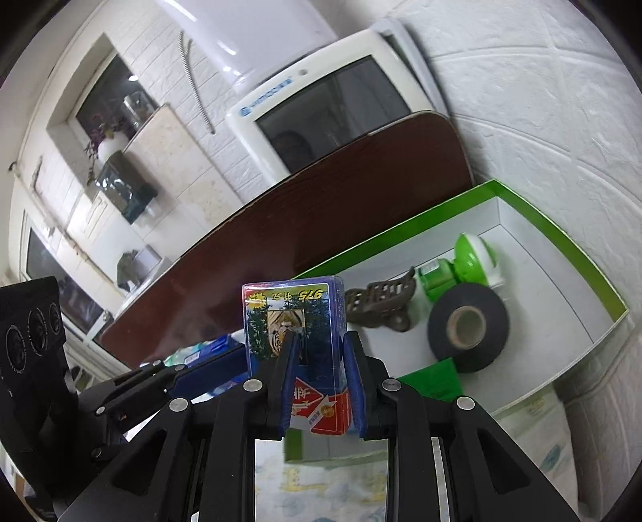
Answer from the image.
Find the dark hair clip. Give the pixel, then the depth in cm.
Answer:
(381, 301), 23.3cm
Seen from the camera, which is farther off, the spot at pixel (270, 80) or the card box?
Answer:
spot at pixel (270, 80)
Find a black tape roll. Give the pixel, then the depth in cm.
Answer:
(468, 327), 17.5cm
